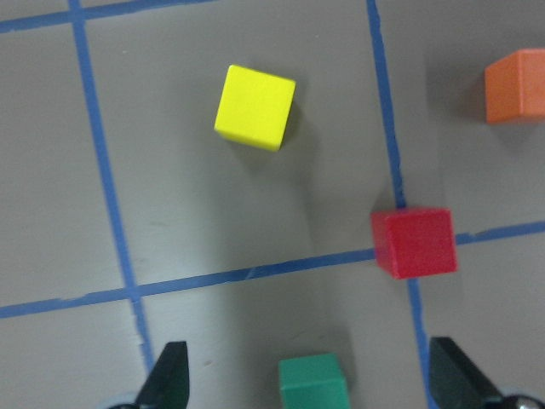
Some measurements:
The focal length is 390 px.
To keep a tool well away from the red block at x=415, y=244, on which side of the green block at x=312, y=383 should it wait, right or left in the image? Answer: left
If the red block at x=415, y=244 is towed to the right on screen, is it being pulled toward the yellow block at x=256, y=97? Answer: no
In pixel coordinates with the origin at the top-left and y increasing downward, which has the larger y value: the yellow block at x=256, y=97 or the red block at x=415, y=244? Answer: the red block
